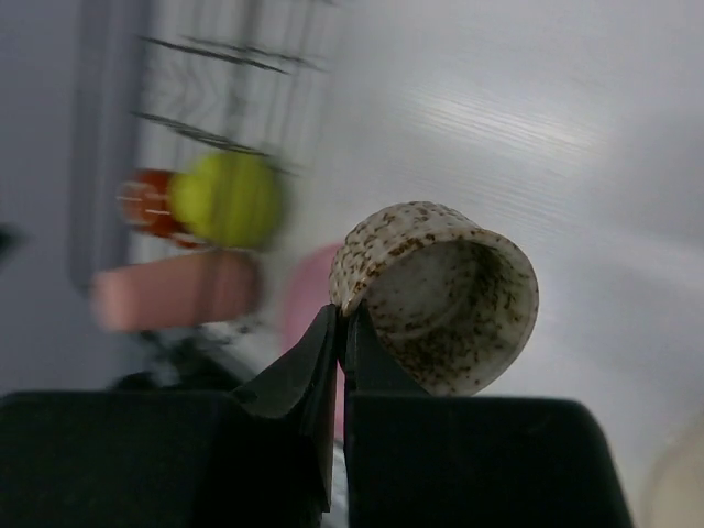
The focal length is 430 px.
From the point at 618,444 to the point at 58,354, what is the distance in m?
0.768

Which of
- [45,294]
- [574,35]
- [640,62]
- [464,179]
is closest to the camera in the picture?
[640,62]

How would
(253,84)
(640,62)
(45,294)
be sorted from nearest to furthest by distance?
(640,62) → (253,84) → (45,294)

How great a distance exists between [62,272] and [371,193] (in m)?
0.512

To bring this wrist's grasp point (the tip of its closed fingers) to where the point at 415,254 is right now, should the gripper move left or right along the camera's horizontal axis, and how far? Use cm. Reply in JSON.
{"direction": "right", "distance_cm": 2.6}

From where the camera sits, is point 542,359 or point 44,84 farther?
point 44,84

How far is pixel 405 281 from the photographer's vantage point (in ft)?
0.564

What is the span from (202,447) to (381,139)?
399 mm

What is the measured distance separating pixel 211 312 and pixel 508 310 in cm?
36.9

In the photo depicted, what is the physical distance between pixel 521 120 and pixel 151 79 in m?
0.543

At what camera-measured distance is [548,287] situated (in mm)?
332

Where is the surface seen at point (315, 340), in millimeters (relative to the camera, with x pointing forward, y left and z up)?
(106, 11, -19)

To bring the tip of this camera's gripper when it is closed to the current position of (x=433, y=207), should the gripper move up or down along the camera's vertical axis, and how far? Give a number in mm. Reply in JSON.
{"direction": "up", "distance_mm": 38}

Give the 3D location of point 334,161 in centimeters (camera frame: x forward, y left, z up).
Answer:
(44.1, 2.6, 10.3)

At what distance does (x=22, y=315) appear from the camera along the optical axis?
2.033 feet

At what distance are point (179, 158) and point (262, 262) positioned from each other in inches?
8.39

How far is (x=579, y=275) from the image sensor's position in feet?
1.044

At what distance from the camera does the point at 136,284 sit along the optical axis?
1.342ft

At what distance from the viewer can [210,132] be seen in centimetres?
55.4

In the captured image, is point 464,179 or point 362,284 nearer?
point 362,284

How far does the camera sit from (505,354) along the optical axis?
0.160 metres

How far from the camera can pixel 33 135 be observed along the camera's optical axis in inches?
21.43

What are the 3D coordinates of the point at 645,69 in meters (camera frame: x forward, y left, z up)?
(0.283, -0.188, 0.127)

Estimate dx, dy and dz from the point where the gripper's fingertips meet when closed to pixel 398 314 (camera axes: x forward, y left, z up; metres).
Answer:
(0.029, -0.021, -0.003)

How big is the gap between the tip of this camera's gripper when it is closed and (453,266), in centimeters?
5.2

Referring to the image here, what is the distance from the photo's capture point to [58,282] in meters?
0.639

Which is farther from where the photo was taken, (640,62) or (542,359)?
(542,359)
